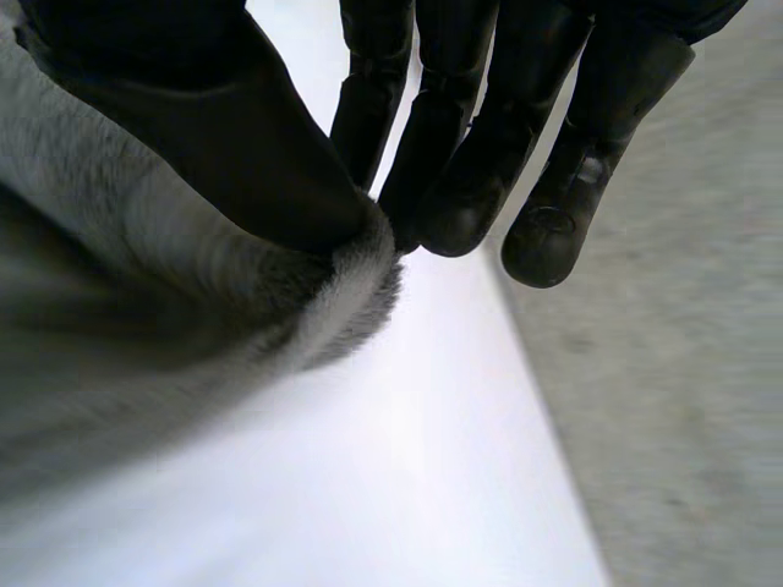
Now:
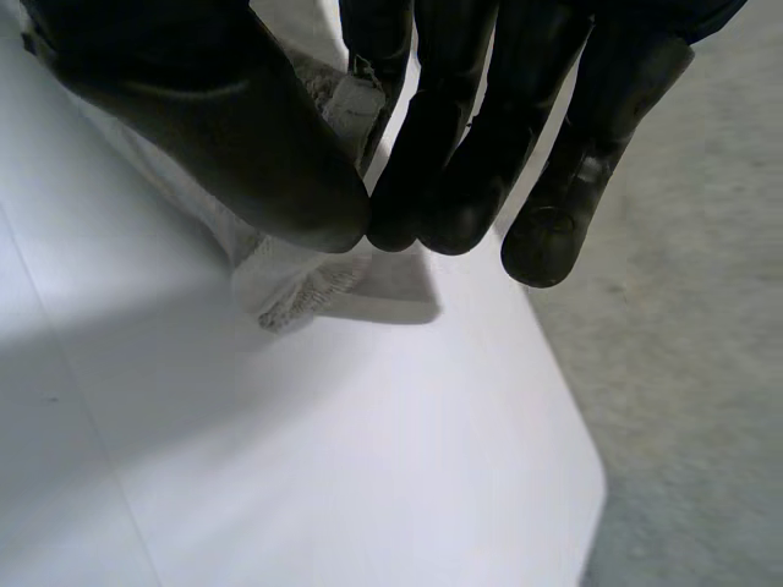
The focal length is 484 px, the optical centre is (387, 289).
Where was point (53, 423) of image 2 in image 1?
out of view
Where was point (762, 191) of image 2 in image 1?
out of view
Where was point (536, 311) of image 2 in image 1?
[585, 508]
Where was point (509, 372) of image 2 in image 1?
out of view
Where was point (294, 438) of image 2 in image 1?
out of view
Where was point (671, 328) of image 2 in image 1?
[744, 563]
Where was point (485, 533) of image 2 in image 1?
out of view
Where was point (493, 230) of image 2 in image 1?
[544, 414]
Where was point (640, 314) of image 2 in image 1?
[706, 538]
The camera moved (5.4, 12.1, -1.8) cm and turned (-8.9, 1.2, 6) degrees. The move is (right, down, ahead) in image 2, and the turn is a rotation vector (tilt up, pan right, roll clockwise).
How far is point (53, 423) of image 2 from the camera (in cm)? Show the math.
Match in image 1: out of view, so can't triangulate
Depth by eye ≈ 20.1 cm
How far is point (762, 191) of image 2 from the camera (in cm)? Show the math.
Match in image 1: out of view, so can't triangulate
Depth by eye ≈ 49.5 cm
